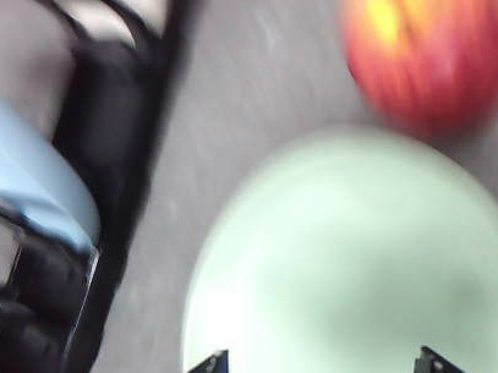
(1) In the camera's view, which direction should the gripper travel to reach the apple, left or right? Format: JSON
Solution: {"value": "right"}
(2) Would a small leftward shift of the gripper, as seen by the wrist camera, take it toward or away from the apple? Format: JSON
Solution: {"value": "away from"}
